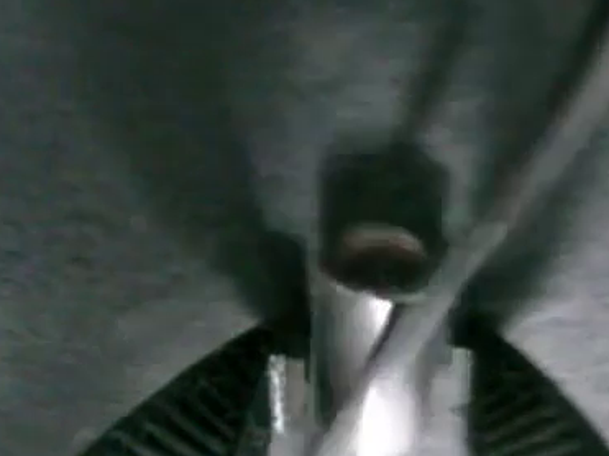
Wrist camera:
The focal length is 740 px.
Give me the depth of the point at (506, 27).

About 0.090m from the camera.

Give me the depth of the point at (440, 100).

About 0.097m from the camera.

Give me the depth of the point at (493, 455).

About 0.093m from the camera.

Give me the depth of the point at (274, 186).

About 0.109m from the camera.

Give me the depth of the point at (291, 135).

About 0.103m from the camera.

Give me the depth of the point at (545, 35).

About 0.090m from the camera.

